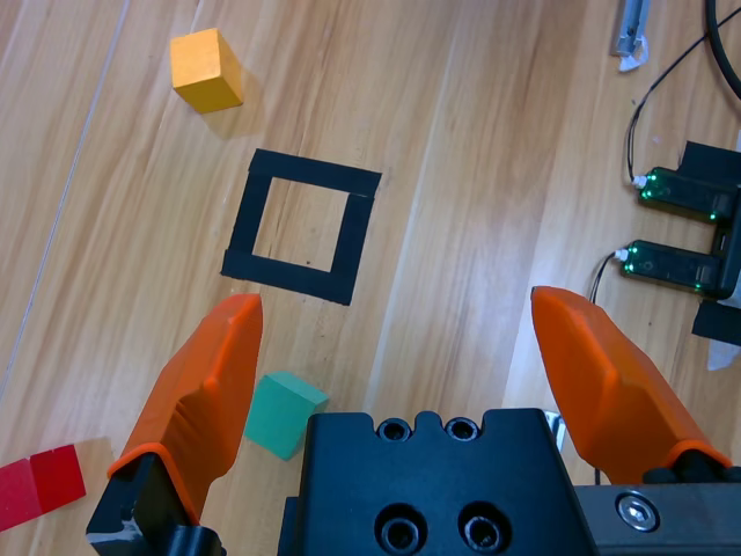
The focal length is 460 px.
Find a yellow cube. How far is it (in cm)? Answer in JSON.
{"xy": [206, 70], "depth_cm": 32.8}
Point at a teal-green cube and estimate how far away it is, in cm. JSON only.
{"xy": [284, 402], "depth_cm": 28.7}
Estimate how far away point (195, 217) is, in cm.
35.7
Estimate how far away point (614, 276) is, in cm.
30.8
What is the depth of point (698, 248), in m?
0.30
